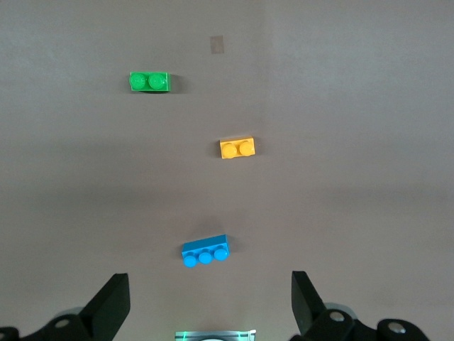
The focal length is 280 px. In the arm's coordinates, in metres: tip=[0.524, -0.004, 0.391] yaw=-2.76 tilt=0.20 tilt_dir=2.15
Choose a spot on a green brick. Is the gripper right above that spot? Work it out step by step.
Green brick: pixel (142, 81)
Spot straight below the gripper: (215, 149)
Gap right in the picture: about -0.117 m
Gap up in the picture: about 0.129 m
Picture right, in the arm's axes = (cos(yaw), sin(yaw)) = (cos(-2.76), sin(-2.76)) = (-0.928, -0.372)
Picture up, in the arm's axes = (-sin(yaw), cos(yaw)) = (0.372, -0.928)
Move = gap right * picture right + gap up * picture up = -0.117 * (-0.928, -0.372) + 0.129 * (0.372, -0.928) = (0.157, -0.076) m
Target = tip + move = (0.524, -0.004) + (0.157, -0.076) = (0.681, -0.080) m
Length of the move = sqrt(0.157^2 + (-0.076)^2) = 0.174 m
Lined up (within 0.02 m)? 0.174 >= 0.02, so no
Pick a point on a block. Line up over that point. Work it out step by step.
Block: pixel (202, 250)
Spot straight below the gripper: (215, 149)
Gap right in the picture: about -0.034 m
Gap up in the picture: about -0.201 m
Picture right, in the arm's axes = (cos(yaw), sin(yaw)) = (cos(-2.76), sin(-2.76)) = (-0.928, -0.372)
Picture up, in the arm's axes = (-sin(yaw), cos(yaw)) = (0.372, -0.928)
Move = gap right * picture right + gap up * picture up = -0.034 * (-0.928, -0.372) + (-0.201) * (0.372, -0.928) = (-0.043, 0.199) m
Target = tip + move = (0.524, -0.004) + (-0.043, 0.199) = (0.481, 0.195) m
Length of the move = sqrt((-0.043)^2 + 0.199^2) = 0.204 m
Lined up to begin with (within 0.02 m)? 0.204 >= 0.02, so no
